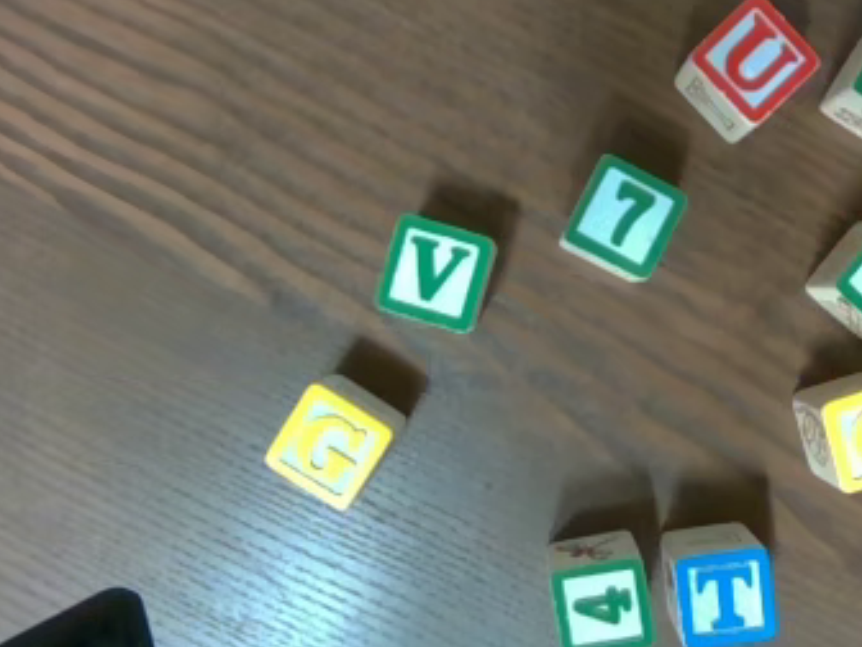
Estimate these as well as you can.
If the camera were centred on the yellow cube at (x=339, y=430) and should pan to centre the B-sided cube at (x=745, y=70), which pan direction would be an error, right or left?
=> left
Which side of the yellow cube at (x=339, y=430) needs a block so the B-sided cube at (x=745, y=70) can't slide sideways into it, right or left, from the camera's view?
=> right
